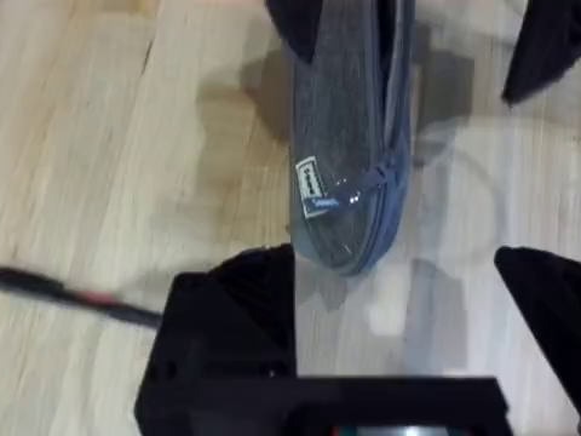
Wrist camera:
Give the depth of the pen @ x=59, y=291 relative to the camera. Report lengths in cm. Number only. 30.6
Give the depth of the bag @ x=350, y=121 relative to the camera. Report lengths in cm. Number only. 26.0
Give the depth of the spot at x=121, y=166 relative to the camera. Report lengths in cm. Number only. 33.0
